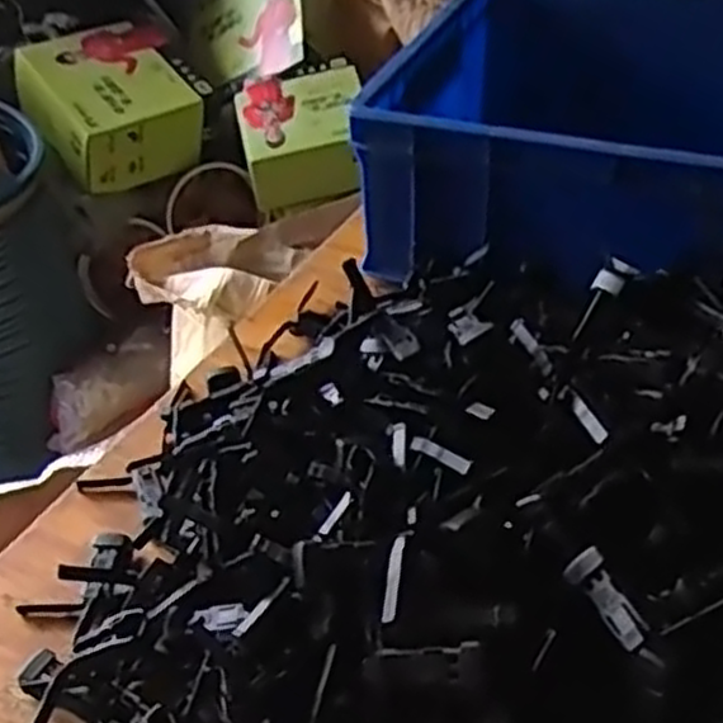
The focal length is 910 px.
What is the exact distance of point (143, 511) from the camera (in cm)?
50.1

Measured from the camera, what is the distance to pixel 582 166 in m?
0.568

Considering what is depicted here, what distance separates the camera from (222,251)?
39.05 inches

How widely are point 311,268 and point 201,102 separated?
0.897m

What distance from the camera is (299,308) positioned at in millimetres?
649

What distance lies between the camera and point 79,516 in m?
0.505

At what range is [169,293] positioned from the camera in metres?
0.901

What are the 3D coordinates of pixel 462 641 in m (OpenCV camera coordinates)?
(0.037, 0.105, 0.332)

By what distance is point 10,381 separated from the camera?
1331 millimetres

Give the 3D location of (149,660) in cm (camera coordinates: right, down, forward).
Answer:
(-10.3, 14.4, 41.5)

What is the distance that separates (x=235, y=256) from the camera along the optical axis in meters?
0.991

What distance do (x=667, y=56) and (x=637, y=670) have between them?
0.581 meters

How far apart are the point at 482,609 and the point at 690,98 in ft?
1.890

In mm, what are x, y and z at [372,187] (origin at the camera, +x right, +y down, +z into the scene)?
(4, -113, 651)

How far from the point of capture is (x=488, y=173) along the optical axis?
60.1 cm
